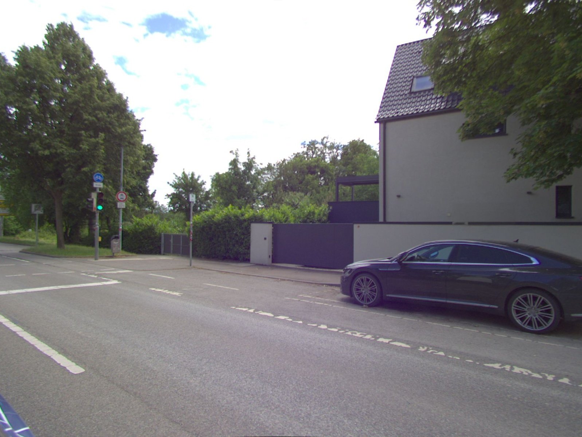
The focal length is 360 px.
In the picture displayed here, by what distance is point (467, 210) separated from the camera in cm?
1480

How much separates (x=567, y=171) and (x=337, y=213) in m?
14.3

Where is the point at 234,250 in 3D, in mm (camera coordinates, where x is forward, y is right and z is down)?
(16790, -2639, 1455)

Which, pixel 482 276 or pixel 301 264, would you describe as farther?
pixel 301 264

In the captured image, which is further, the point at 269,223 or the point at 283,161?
the point at 283,161

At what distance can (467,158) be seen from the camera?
14683mm

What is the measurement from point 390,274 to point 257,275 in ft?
20.4

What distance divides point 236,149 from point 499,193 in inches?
1469

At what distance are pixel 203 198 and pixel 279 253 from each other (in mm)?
47036

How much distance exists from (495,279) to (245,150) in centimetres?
4245

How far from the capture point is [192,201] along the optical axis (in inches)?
581

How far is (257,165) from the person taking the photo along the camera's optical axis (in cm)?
4917

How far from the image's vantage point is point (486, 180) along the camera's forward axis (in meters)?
14.3

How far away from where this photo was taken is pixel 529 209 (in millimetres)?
13646

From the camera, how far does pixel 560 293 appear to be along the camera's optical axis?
18.0ft

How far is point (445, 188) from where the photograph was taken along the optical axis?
49.4ft

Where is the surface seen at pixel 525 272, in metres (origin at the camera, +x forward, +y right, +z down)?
(5.76, 3.63, 0.81)

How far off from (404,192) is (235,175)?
33.8 metres

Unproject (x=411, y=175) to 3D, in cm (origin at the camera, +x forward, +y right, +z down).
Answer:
(1574, 516, -180)

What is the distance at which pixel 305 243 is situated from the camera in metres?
14.4

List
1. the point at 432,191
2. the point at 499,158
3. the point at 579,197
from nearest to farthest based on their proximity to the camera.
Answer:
1. the point at 579,197
2. the point at 499,158
3. the point at 432,191

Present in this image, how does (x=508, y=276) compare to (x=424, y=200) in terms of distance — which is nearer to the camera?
(x=508, y=276)

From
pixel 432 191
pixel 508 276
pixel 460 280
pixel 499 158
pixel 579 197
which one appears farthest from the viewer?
pixel 432 191
